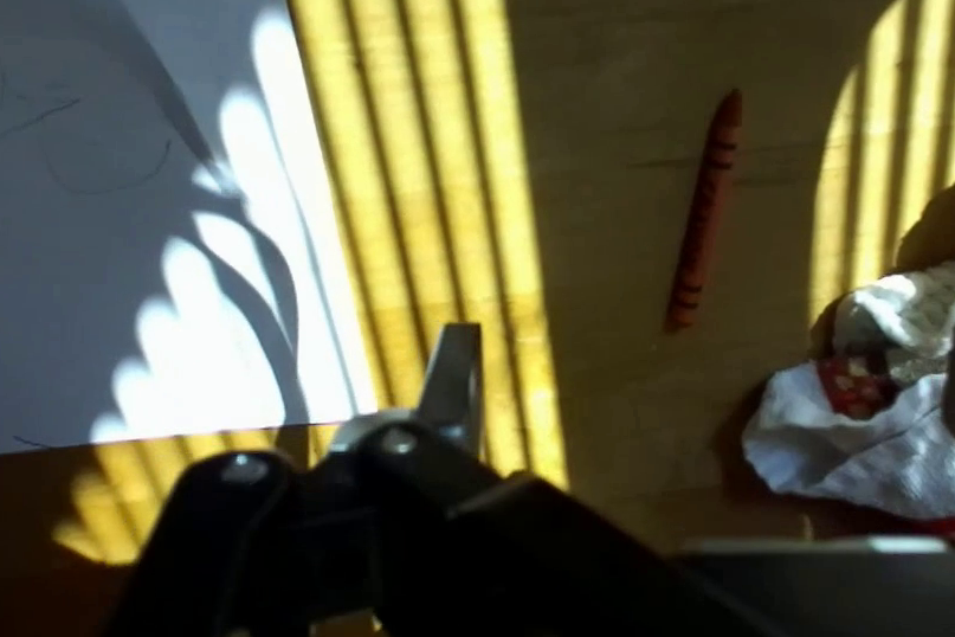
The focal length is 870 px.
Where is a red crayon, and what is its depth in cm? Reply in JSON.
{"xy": [705, 214], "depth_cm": 28.5}
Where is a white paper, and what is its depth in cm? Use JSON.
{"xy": [32, 83], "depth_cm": 25.5}
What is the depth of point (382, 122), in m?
0.269
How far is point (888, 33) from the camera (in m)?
0.268
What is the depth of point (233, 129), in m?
0.266
